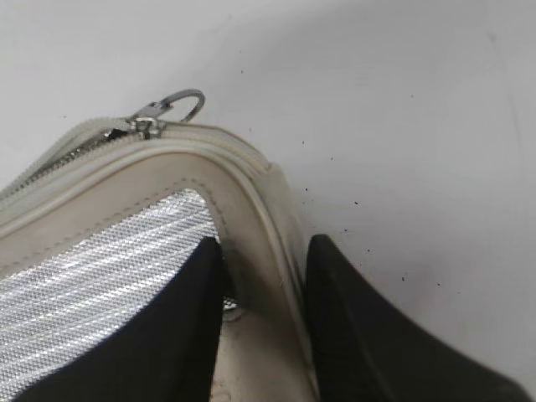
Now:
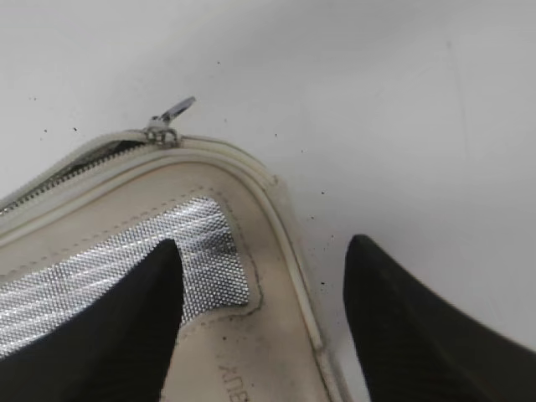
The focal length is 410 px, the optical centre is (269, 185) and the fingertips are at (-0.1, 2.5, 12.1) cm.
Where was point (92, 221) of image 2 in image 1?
[74, 218]
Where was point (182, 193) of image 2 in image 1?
[165, 185]
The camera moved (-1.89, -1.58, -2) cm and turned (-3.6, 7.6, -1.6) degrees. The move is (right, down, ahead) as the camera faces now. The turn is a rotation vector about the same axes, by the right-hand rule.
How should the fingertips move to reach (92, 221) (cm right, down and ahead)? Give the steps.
Match in image 1: (74, 218)
Lens distortion: small
With the camera's turn undone = (74, 218) rotated by (3.6, -7.6, 1.6) degrees = (2, 187)
Parallax in x = 2 − 92 = -90 px
Pixels from centre = 2 − 269 = -267 px
Depth = (focal length × move right − pixels from centre × move ahead) / parallax = (410 × (-1.89) − (-267) × (-2)) / (-90) = (-774.9 − 534) / (-90) = -1308.9 / (-90) = 14.5 cm
Right of the camera = (x − centre x) × depth / focal length = (92 − 269) × 14.5 / 410 = -6.3 cm
Down from the camera = (y − centre y) × depth / focal length = (221 − 185) × 14.5 / 410 = 1.3 cm
From the fingertips = (right, down, depth) − fingertips = (-6.3, 1.3, 14.5) − (-0.1, 2.5, 12.1) = (-6.2, -1.2, 2.4) cm
Between the fingers? no
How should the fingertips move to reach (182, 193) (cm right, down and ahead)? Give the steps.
Match in image 1: (165, 185)
Lens distortion: small
With the camera's turn undone = (165, 185) rotated by (3.6, -7.6, 1.6) degrees = (105, 155)
Parallax in x = 105 − 182 = -77 px
Pixels from centre = 105 − 269 = -164 px
Depth = (focal length × move right − pixels from centre × move ahead) / parallax = (410 × (-1.89) − (-164) × (-2)) / (-77) = (-774.9 − 328) / (-77) = -1102.9 / (-77) = 14.3 cm
Right of the camera = (x − centre x) × depth / focal length = (182 − 269) × 14.3 / 410 = -3.0 cm
Down from the camera = (y − centre y) × depth / focal length = (193 − 185) × 14.3 / 410 = 0.3 cm
From the fingertips = (right, down, depth) − fingertips = (-3.0, 0.3, 14.3) − (-0.1, 2.5, 12.1) = (-2.9, -2.2, 2.2) cm
Between the fingers? no
